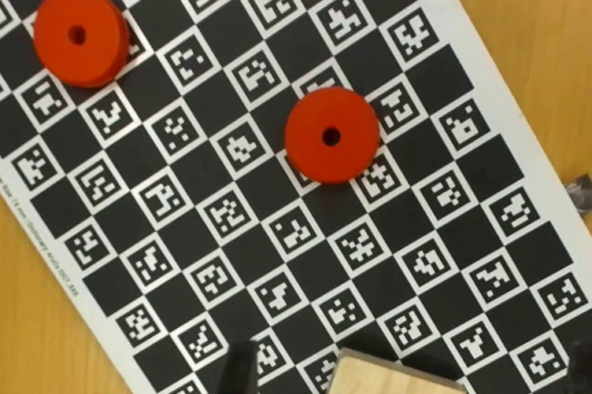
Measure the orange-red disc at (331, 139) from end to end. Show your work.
True size ≈ 3.6 cm
Opposite edges: (327, 88), (335, 183)
Apparent size = √((335 - 327)² + (183 - 88)²) = 95 px
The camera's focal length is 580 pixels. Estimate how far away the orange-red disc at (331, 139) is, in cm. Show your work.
Distance from the camera = focal length · true size / apparent size = 580 · 3.6 / 95 = 22.0 cm
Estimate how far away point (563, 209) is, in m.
0.228
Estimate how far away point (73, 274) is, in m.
0.250
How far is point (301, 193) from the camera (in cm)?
23.6
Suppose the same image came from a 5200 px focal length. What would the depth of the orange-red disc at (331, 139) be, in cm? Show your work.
Distance from the camera = focal length · true size / apparent size = 5200 · 3.6 / 95 = 197.1 cm
